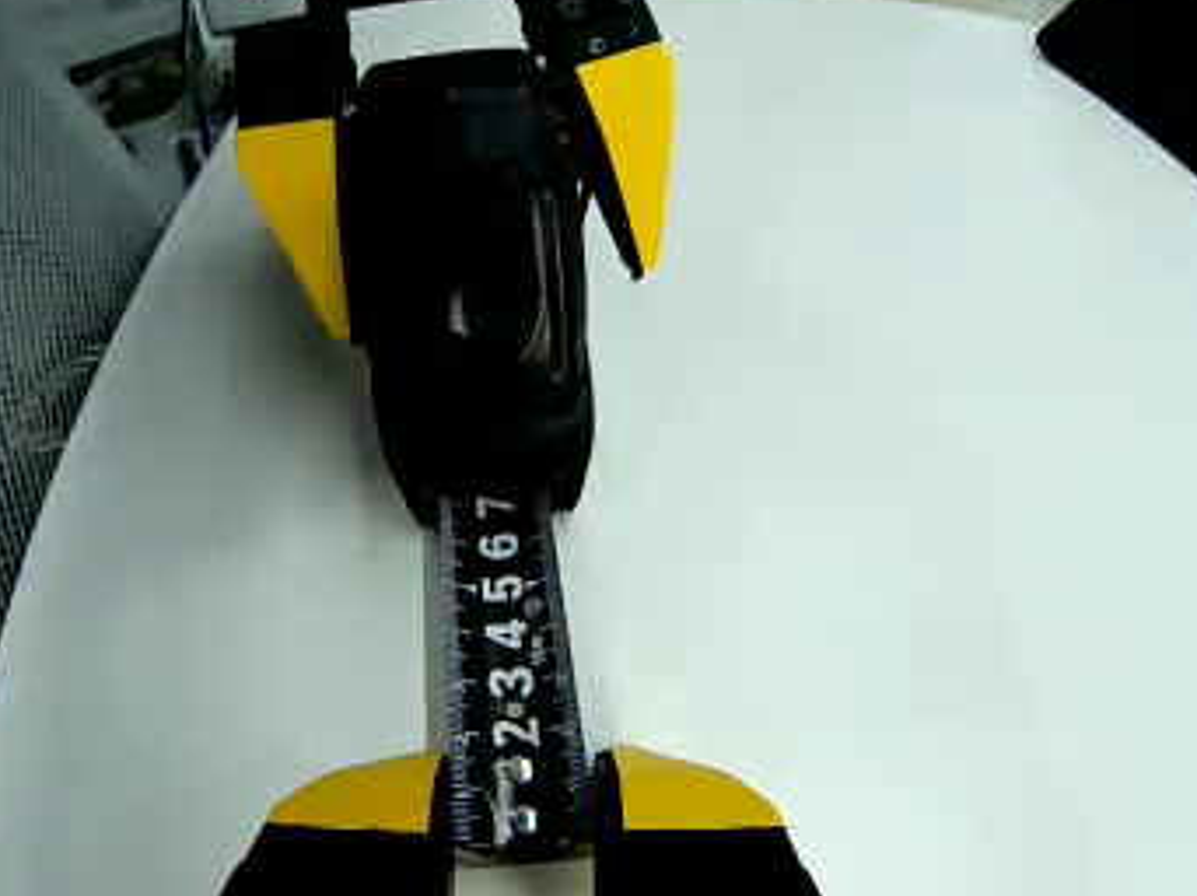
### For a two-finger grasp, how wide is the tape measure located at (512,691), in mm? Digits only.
23

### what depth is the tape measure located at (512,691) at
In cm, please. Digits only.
12.4

